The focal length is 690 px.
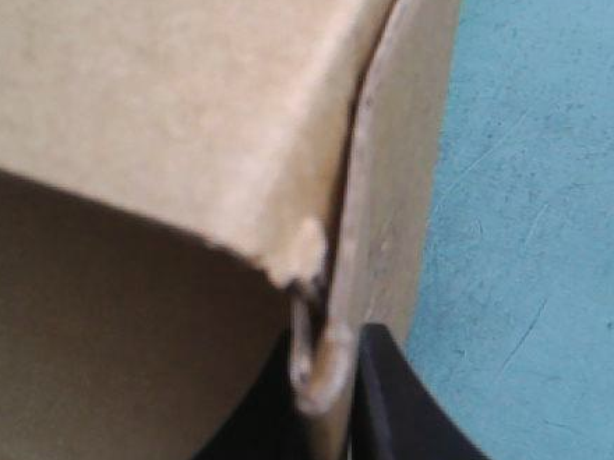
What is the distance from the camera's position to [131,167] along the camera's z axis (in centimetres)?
7.6

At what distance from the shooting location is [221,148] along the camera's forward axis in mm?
77

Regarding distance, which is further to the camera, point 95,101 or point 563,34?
point 563,34

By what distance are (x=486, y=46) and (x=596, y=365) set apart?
0.19 meters

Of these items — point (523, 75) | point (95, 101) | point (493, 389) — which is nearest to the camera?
point (95, 101)

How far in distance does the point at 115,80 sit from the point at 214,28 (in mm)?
14

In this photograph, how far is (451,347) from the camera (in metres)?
0.33

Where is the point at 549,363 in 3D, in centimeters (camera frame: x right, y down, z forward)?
(11.5, 6.3, 32.9)

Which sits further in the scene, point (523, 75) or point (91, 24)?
point (523, 75)

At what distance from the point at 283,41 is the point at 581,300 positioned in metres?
0.29

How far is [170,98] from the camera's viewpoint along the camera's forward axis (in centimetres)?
8.1

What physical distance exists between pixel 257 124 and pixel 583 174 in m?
0.32

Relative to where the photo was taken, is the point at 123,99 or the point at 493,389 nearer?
the point at 123,99

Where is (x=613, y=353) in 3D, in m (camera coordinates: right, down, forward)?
(0.145, 0.058, 0.329)

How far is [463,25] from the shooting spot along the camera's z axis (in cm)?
40.1

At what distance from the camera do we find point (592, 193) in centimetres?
35.8

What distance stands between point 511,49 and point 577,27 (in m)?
0.04

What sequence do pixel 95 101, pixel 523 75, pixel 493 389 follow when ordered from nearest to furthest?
1. pixel 95 101
2. pixel 493 389
3. pixel 523 75

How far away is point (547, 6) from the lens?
1.320ft

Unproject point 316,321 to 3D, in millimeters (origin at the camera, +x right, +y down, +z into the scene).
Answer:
(1, 12, 89)

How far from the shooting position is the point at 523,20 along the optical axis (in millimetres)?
400

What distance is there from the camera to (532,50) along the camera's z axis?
0.39 metres
